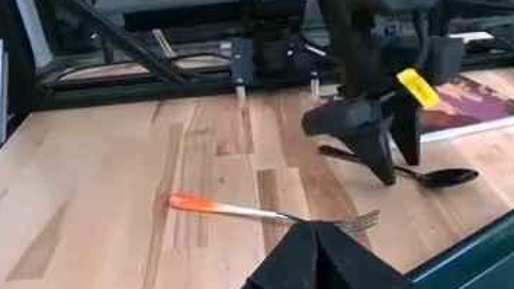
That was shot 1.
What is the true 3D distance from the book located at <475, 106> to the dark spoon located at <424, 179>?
about 18.7 centimeters
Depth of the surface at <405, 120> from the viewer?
about 46.9 centimeters
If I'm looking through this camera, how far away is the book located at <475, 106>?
about 58.7 centimeters
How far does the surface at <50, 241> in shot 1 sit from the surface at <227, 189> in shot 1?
about 17.1 centimeters
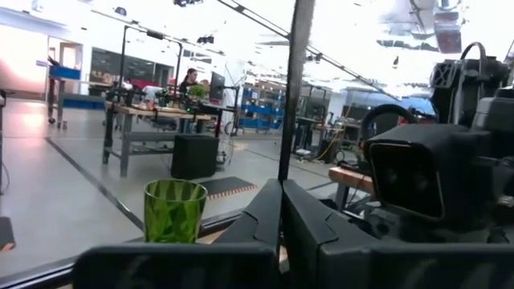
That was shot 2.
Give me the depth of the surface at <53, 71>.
about 468.2 centimeters
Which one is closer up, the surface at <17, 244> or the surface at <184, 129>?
the surface at <17, 244>
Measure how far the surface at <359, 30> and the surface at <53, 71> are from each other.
about 590.3 centimeters
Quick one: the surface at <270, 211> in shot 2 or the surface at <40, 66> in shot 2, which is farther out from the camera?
the surface at <40, 66> in shot 2
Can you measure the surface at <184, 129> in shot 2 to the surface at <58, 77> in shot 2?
about 271.7 centimeters
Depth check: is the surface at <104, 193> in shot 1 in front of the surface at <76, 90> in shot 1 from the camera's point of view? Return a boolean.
true
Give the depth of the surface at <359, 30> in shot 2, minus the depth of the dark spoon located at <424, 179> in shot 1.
480.1 centimeters
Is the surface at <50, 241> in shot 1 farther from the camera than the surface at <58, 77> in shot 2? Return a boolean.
false
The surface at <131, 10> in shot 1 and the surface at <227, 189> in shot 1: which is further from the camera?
the surface at <131, 10> in shot 1
